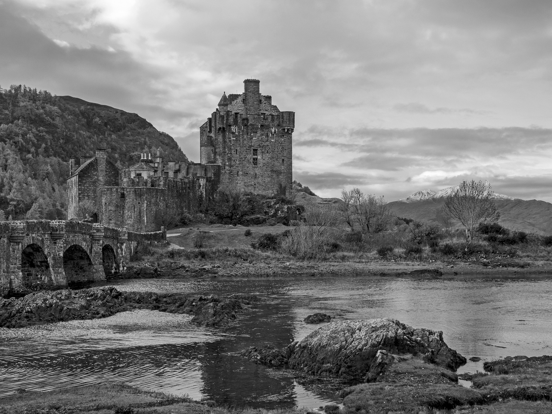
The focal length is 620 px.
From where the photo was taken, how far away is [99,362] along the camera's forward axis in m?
18.2

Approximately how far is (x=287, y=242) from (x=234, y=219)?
13.8 meters

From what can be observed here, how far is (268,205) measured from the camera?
236 feet

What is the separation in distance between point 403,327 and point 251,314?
10.9 meters

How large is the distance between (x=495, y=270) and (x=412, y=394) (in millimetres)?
40700

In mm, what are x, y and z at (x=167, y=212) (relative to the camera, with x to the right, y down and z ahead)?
(-11801, 648, 67602)

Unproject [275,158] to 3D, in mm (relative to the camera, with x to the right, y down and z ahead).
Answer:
(-28, -6048, 77569)

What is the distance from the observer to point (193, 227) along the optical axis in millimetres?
66766

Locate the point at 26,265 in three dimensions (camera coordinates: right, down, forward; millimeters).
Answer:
(-14862, 3484, 36872)

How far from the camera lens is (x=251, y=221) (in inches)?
2777

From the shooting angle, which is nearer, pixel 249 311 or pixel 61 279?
pixel 249 311

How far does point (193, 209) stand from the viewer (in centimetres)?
7138

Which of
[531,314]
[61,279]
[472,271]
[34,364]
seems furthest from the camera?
[472,271]

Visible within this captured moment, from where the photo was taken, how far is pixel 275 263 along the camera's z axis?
2140 inches

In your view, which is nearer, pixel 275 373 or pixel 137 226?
pixel 275 373

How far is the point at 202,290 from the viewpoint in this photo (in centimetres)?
3763

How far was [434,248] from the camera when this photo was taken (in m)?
60.0

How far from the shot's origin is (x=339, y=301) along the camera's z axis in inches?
1265

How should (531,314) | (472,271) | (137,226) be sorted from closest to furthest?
(531,314), (472,271), (137,226)

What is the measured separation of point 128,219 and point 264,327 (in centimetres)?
4397

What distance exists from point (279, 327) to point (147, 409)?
466 inches

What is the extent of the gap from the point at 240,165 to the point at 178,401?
209 ft

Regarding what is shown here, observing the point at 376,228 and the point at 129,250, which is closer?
the point at 129,250
